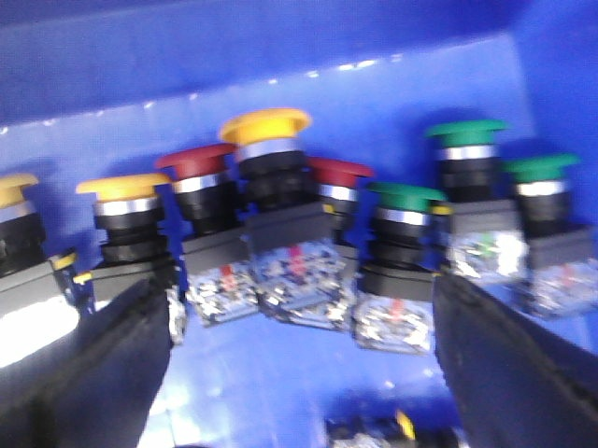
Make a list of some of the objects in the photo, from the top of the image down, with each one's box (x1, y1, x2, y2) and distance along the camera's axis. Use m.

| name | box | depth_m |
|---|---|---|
| blue plastic bin | [0, 0, 598, 448] | 0.221 |
| yellow push button switch | [220, 107, 311, 146] | 0.184 |
| green push button switch | [426, 119, 507, 147] | 0.220 |
| green push button switch | [504, 153, 580, 183] | 0.226 |
| yellow push button switch | [0, 174, 39, 208] | 0.189 |
| yellow push button switch | [77, 174, 170, 202] | 0.192 |
| green push button switch | [367, 182, 447, 213] | 0.213 |

